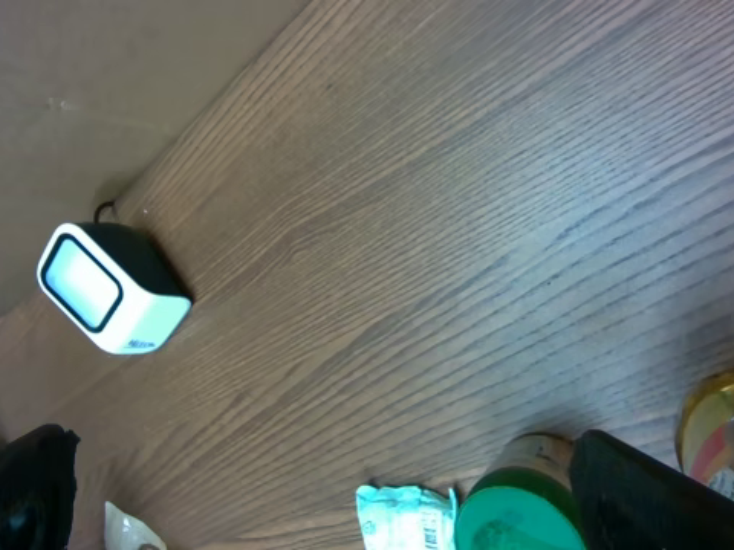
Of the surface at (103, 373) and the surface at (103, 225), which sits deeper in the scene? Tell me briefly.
I think the surface at (103, 373).
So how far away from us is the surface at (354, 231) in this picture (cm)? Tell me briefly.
Approximately 38.3 cm.
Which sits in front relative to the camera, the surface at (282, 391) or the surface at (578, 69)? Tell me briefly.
It looks like the surface at (578, 69) is nearer.
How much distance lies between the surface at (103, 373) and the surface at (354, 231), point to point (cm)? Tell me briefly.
About 37.6 cm, straight-line.
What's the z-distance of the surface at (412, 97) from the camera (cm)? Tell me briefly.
35.4 cm from the camera.
